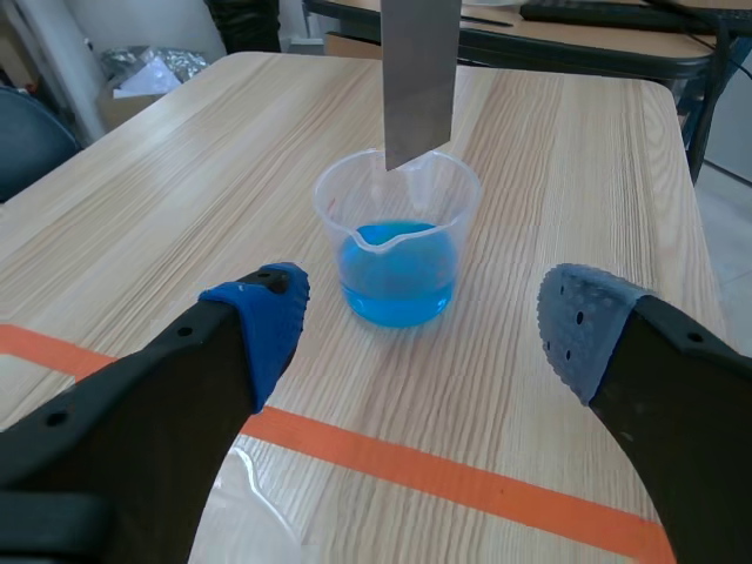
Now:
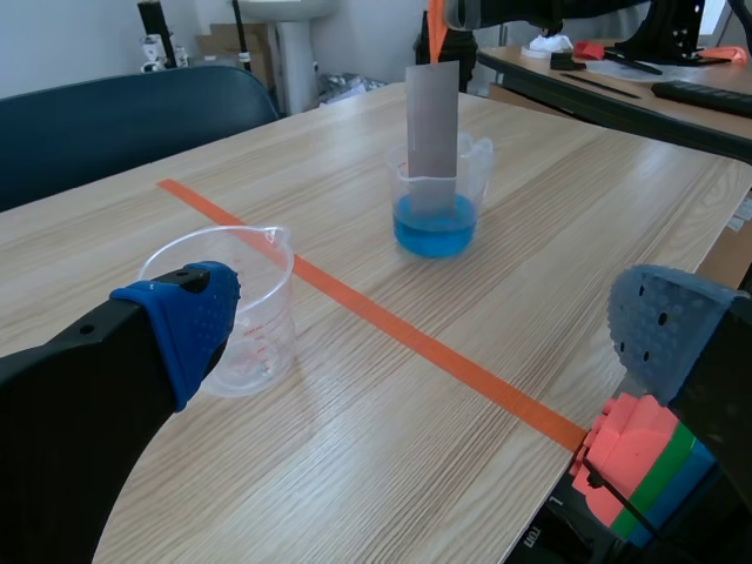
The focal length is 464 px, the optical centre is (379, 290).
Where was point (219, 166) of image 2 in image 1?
[16, 255]
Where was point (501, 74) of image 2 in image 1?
[340, 21]
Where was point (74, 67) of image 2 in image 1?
out of view
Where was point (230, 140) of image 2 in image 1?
[19, 202]
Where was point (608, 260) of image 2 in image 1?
[612, 252]
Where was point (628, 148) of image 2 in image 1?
[535, 89]
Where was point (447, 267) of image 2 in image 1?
[441, 333]
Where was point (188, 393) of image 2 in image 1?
on the gripper
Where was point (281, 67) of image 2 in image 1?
[43, 52]
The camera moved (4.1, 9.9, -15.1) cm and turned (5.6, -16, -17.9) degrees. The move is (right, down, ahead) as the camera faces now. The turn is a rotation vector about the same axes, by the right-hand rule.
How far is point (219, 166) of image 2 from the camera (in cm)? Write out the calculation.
Match in image 1: (16, 255)
Lens distortion: small
Corrected for the turn = (16, 255) rotated by (-5.6, 16, 17.9) degrees = (209, 227)
Shift in y = 227 − 166 = 61 px
Pixels from centre = 227 − 290 = -63 px
Depth = (focal length × move down − pixels from centre × move ahead) / shift = (464 × 9.9 − (-63) × (-15.1)) / 61 = (4593.6 − 951.3) / 61 = 3642.3 / 61 = 59.7 cm
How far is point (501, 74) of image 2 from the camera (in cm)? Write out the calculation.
Match in image 1: (340, 21)
Lens distortion: small
Corrected for the turn = (340, 21) rotated by (-5.6, 16, 17.9) degrees = (545, 90)
Shift in x = 545 − 501 = 44 px
Pixels from centre = 545 − 379 = 166 px
Depth = (focal length × move right − pixels from centre × move ahead) / shift = (464 × 4.1 − 166 × (-15.1)) / 44 = (1902.4 − (-2506.6)) / 44 = 4409 / 44 = 100.2 cm
